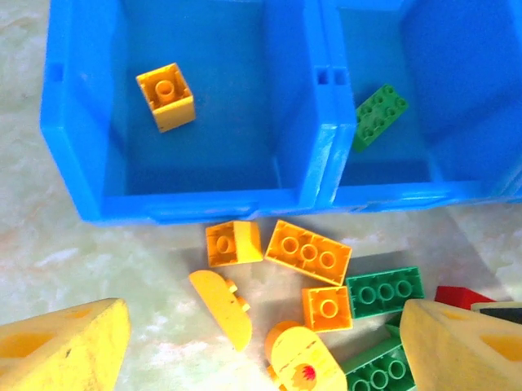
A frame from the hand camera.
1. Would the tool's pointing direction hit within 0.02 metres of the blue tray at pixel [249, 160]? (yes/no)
No.
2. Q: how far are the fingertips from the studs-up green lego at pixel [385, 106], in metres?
About 0.254 metres.
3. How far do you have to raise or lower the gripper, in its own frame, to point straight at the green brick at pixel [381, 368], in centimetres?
16.2 centimetres down.
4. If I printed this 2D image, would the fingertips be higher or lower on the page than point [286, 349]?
Higher.
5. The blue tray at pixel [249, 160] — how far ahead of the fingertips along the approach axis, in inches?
About 7.5 inches.
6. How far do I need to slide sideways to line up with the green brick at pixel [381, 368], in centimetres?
9.0 centimetres to the right.
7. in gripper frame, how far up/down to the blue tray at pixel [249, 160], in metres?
0.038 metres down.
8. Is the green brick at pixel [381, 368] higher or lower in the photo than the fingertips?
Lower.
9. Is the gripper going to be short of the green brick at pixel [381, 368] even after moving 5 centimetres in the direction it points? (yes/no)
Yes.
